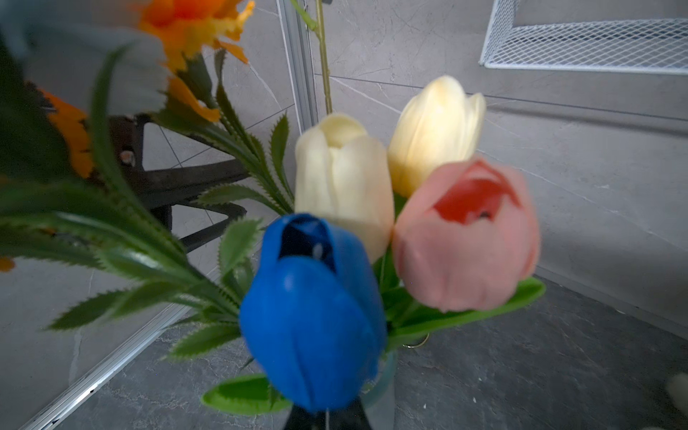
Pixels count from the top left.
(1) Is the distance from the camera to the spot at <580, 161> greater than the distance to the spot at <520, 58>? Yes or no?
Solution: Yes
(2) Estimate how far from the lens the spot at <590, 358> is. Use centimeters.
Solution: 29.6 cm
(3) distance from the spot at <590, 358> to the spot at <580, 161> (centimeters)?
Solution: 22.7 cm
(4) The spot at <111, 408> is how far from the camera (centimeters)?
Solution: 31.0 cm
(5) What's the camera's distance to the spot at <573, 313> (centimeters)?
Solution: 33.3 cm
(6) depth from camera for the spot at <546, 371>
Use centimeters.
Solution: 29.1 cm
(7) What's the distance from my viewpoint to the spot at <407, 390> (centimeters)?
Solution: 29.1 cm
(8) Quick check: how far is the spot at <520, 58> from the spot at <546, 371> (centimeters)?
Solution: 32.9 cm
